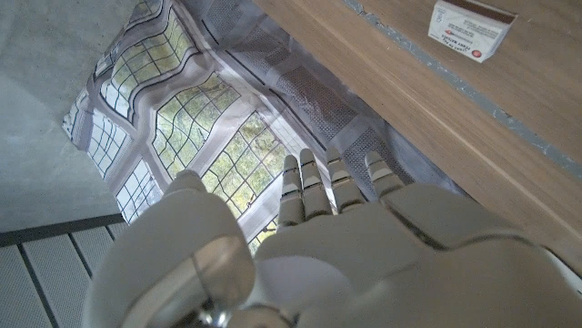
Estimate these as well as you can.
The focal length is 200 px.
(1) What's the camera's distance to the surface at (69, 31)? (in inches)
Solution: Approx. 27.9 inches.
(2) Please report the distance between the lens and the surface at (517, 165). (in inches)
Solution: Approx. 10.3 inches.
(3) Is the surface at (352, 66) located more distant from the camera compared to the surface at (358, 128)? Answer yes or no.
Solution: No.
(4) closer to camera: the surface at (223, 98) or the surface at (516, 107)?
Solution: The surface at (516, 107).
(5) From the camera, how far is the surface at (123, 45)? (in inches)
Solution: Approx. 26.5 inches.
